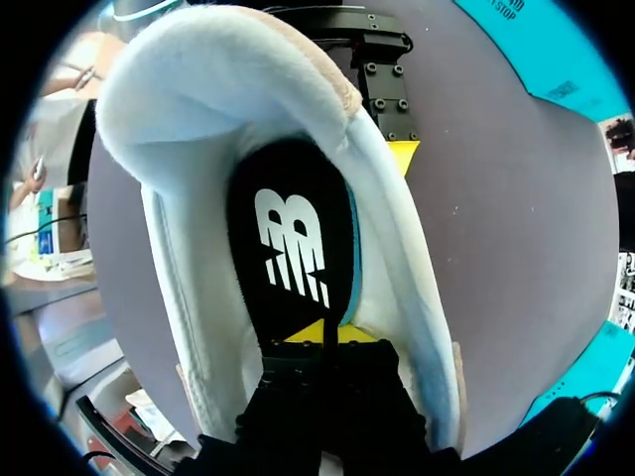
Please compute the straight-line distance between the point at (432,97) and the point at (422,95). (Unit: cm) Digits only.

0.8

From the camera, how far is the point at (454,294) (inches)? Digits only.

4.9

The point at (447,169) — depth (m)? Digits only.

0.117

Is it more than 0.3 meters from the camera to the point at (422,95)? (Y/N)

N.

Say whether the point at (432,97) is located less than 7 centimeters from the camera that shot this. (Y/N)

N.

